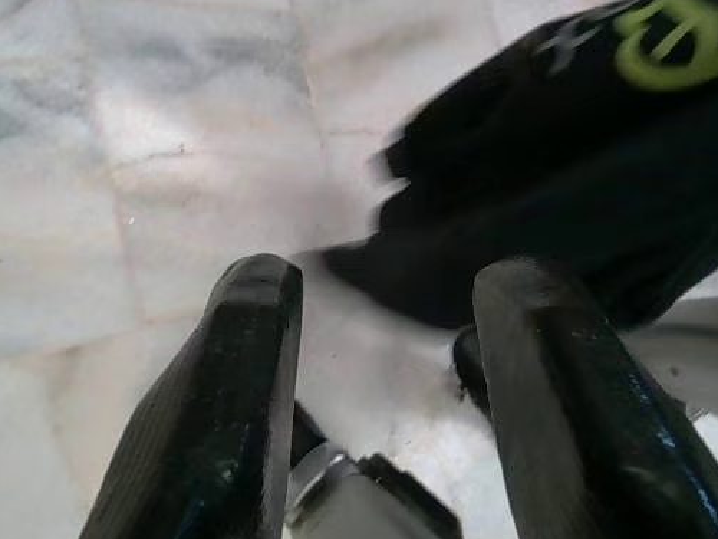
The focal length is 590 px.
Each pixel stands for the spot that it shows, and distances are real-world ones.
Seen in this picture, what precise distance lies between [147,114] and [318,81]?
0.227m

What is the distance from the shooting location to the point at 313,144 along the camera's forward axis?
760 mm

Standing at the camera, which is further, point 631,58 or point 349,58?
point 349,58

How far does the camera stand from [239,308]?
0.237ft

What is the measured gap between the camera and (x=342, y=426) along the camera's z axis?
28.07 inches

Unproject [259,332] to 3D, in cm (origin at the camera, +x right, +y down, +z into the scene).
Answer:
(-1.2, 0.7, 6.9)

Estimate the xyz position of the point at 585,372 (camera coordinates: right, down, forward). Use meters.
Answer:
(0.025, 0.011, 0.066)

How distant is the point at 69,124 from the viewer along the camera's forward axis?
676 millimetres

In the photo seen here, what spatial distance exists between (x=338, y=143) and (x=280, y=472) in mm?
732

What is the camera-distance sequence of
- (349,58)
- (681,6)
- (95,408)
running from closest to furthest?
(681,6) → (95,408) → (349,58)

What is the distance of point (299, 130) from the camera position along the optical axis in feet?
2.485

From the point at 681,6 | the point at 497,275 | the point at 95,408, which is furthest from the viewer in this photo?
the point at 95,408

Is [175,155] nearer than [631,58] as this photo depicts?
No

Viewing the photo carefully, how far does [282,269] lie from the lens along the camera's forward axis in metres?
0.088

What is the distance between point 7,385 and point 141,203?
0.793 feet

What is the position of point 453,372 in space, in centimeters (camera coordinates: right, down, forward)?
(12.4, 13.6, 77.7)

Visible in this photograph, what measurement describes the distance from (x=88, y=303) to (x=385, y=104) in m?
0.460

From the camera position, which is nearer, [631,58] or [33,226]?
[631,58]

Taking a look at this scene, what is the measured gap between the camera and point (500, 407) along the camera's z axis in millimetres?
90

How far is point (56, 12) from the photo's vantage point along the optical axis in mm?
695

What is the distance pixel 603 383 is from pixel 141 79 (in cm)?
75.1

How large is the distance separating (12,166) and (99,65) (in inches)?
6.30

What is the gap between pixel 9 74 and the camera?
0.667 meters
